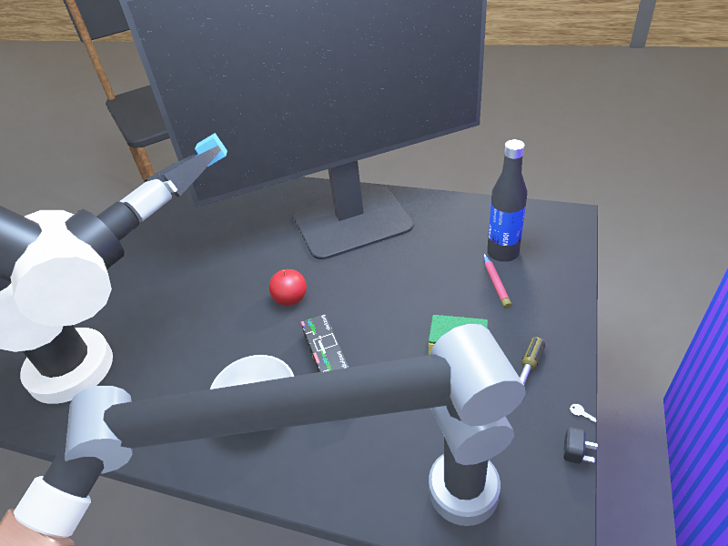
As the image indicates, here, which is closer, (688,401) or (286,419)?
(286,419)

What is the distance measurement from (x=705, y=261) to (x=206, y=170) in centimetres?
166.4

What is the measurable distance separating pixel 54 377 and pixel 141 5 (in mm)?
582

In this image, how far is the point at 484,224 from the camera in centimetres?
112.6

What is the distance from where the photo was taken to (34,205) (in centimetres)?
245.9

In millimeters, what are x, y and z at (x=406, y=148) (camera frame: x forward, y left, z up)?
(2521, -191, 562)

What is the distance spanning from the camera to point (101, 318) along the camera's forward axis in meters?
1.03

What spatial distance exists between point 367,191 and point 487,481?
702mm

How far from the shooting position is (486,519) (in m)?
0.70

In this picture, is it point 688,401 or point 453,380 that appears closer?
point 453,380

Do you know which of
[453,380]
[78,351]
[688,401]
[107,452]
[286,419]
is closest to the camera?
[453,380]

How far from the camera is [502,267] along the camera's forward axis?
3.387 feet

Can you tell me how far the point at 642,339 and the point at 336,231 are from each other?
3.438 ft

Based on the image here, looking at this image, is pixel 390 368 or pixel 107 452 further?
pixel 107 452

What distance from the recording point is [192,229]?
3.939 ft

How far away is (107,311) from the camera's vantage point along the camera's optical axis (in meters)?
1.04

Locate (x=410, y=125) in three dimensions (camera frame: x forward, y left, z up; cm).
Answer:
(106.4, -9.0, 28.2)

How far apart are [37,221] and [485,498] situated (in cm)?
65.6

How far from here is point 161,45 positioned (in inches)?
32.17

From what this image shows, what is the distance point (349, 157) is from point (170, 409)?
611 millimetres

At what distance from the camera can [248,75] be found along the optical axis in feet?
2.92

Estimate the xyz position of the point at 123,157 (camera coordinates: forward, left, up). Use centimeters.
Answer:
(269.1, 116.2, 55.6)

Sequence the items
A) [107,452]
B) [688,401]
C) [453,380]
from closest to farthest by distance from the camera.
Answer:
[453,380] → [107,452] → [688,401]
